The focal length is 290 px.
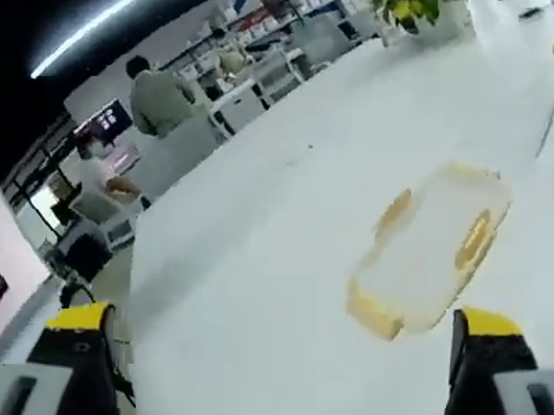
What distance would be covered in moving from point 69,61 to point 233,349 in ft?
18.455

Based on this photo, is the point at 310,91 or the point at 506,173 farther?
the point at 310,91

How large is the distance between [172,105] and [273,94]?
3.998ft

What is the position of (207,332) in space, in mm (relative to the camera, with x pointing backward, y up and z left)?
(-353, -166, 92)

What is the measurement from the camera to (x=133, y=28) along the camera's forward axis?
13.996ft

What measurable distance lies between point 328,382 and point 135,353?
34.8 cm

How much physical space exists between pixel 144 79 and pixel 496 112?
2.505 meters

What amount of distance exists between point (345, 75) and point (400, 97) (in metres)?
0.440

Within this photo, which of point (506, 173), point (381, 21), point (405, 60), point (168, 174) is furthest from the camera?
point (168, 174)

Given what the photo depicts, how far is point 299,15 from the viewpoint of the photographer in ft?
12.343

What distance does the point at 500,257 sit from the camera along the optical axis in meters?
0.193

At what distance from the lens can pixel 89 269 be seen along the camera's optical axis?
3858 mm

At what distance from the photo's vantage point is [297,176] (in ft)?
1.762

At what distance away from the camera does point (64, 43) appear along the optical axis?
2.694 metres

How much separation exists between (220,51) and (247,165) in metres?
4.150

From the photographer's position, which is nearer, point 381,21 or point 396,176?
point 396,176

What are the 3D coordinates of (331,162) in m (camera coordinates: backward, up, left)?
(-0.502, 0.078, -0.096)

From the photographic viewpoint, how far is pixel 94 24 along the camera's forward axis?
281.9 centimetres

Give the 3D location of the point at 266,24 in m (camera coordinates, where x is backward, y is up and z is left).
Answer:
(-5.225, 3.790, 0.242)

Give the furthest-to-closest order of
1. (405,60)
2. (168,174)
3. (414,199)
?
(168,174) → (405,60) → (414,199)

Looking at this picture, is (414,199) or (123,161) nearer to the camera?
(414,199)

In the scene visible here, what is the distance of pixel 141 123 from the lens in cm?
228.1

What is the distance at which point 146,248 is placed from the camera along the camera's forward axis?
74.9cm
